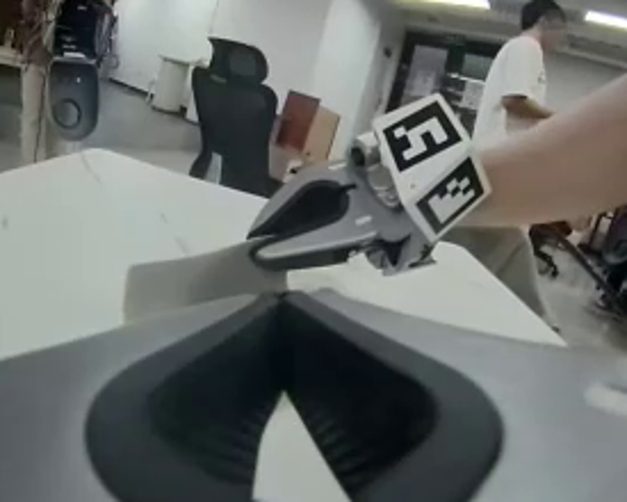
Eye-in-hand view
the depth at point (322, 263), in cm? 28.6 cm
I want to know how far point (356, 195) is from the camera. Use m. 0.287 m
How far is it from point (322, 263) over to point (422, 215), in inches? 3.4 in
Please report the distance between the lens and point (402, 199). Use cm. 23.9 cm
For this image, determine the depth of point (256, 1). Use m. 3.341 m
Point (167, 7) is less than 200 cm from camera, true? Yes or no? no
